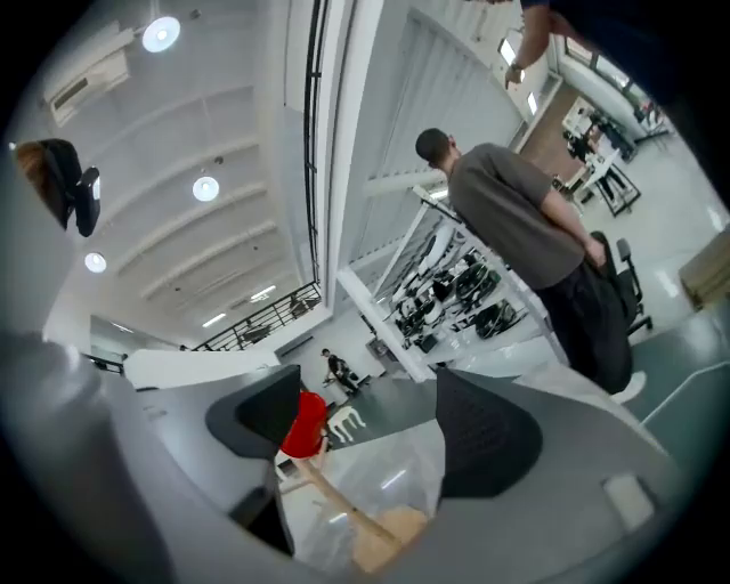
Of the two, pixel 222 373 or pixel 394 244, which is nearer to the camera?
pixel 222 373

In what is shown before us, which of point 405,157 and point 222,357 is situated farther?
point 222,357

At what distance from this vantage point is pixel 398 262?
2.013 meters

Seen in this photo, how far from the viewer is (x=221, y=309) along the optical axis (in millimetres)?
6278

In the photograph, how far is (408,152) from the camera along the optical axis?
6.645ft

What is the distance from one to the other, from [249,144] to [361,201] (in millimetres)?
3689

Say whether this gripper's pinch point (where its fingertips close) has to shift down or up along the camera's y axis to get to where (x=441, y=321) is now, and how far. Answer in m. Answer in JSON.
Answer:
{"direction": "down", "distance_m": 0.307}

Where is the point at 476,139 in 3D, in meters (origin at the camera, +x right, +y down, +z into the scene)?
(2.162, -2.877, 2.424)

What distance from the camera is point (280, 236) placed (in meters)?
5.923

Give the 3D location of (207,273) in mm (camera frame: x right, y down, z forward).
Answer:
(-5512, -452, 4734)

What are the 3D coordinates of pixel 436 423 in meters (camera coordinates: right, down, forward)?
(0.223, 0.437, 0.440)

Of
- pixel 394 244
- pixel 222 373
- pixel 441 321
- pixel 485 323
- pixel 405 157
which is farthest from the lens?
pixel 394 244

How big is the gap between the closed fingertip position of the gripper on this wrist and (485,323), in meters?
1.737

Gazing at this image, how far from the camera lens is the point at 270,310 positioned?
17.274ft

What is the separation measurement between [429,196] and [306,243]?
5367 mm

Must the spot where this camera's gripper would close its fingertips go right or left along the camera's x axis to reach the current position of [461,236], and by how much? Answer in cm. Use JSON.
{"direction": "right", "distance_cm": 70.4}

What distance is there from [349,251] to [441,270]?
1.919 meters

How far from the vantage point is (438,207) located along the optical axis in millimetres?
1116

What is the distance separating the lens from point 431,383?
227.1 cm

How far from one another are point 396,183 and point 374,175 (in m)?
0.352

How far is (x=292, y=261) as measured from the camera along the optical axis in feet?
23.269

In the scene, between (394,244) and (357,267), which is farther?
(394,244)

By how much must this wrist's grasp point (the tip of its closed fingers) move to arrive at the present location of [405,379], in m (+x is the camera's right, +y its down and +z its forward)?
(0.842, 1.917, 3.241)

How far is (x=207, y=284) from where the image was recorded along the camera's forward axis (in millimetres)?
5012

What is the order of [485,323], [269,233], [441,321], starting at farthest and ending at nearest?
1. [269,233]
2. [441,321]
3. [485,323]

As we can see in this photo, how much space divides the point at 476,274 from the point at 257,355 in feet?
12.334

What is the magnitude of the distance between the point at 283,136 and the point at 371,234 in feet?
9.024
